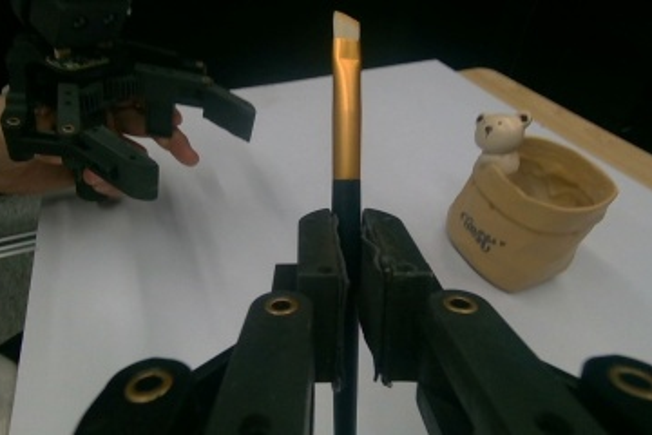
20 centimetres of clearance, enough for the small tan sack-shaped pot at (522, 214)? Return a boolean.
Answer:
true
